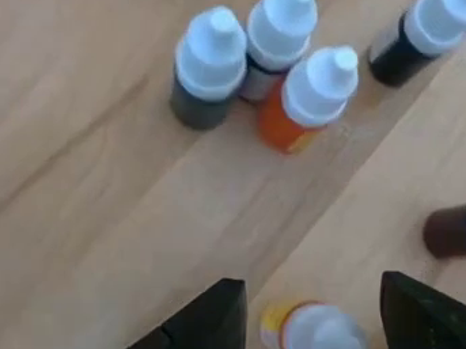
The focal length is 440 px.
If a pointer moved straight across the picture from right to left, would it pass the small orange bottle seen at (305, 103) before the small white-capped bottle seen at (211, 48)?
yes

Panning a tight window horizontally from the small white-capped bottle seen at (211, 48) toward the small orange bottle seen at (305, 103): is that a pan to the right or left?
right

